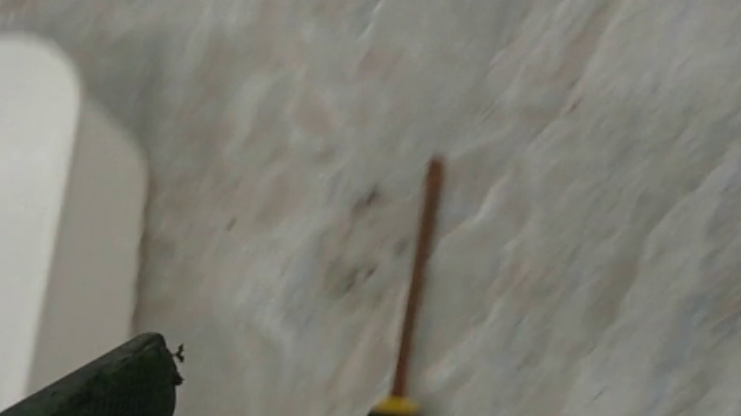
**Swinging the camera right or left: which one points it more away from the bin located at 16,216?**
right

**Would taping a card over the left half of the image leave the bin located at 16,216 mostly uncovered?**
no

